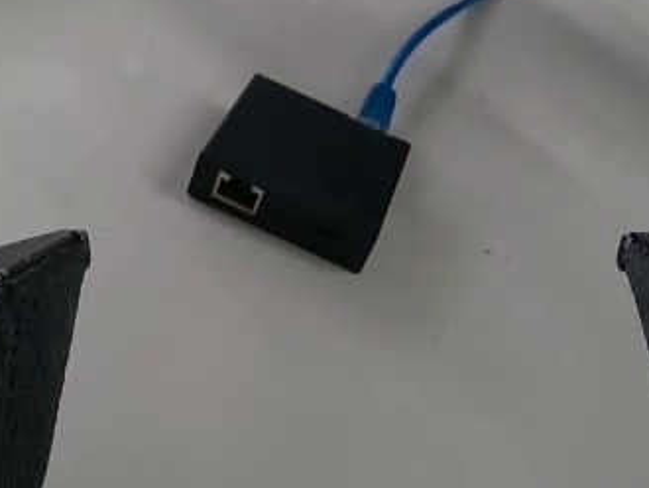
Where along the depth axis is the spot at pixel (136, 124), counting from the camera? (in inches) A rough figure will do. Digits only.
9
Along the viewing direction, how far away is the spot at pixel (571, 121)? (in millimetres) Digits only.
309
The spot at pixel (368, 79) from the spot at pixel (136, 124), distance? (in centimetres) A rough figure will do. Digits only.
9
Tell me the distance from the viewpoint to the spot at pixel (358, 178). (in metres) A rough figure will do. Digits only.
0.23
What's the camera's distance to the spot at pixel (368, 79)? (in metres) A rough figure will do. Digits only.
0.28
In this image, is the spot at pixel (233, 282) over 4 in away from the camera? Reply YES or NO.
YES
